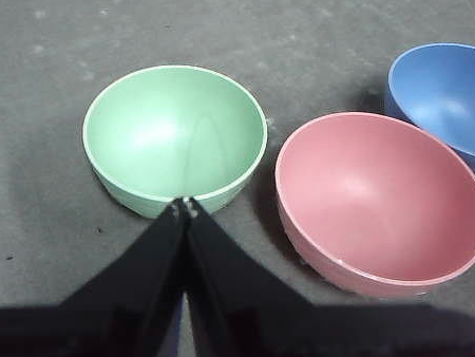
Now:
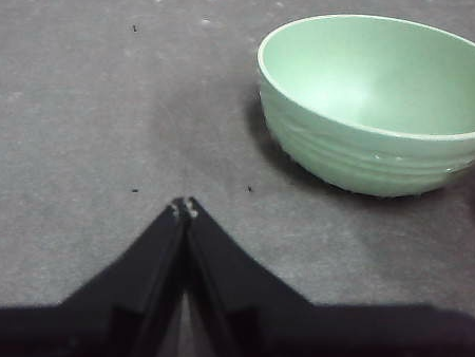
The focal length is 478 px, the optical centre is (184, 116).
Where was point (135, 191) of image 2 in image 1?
[10, 258]
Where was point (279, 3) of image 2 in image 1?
[103, 12]
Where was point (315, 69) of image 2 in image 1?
[133, 114]
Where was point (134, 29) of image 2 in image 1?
out of view
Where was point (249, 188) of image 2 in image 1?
[99, 229]
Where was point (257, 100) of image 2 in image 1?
hidden
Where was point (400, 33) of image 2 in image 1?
[190, 76]
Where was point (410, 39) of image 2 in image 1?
[198, 80]
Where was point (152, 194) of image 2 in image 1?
[25, 258]
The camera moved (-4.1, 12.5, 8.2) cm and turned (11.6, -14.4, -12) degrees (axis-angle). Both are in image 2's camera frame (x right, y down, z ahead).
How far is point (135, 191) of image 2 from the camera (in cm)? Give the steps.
In image 1: (10, 258)
Lens distortion: small
Without the rotation = (10, 258) rotated by (-11.6, 14.4, 12) degrees = (93, 329)
Parallax in y = 329 − 191 = 138 px
Pixels from centre = 329 − 116 = 213 px
Depth = (focal length × move down − pixels from centre × move ahead) ÷ parallax = (478 × 12.5 − 213 × 8.2) ÷ 138 = (5975 − 1746.6) ÷ 138 = 4228.4 ÷ 138 = 30.6 cm
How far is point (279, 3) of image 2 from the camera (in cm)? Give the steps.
In image 1: (103, 12)
Lens distortion: small
Without the rotation = (103, 12) rotated by (-11.6, 14.4, 12) degrees = (237, 109)
Parallax in y = 109 − 3 = 106 px
Pixels from centre = 109 − 116 = -7 px
Depth = (focal length × move down − pixels from centre × move ahead) ÷ parallax = (478 × 12.5 − (-7) × 8.2) ÷ 106 = (5975 − (-57.4)) ÷ 106 = 6032.4 ÷ 106 = 56.9 cm
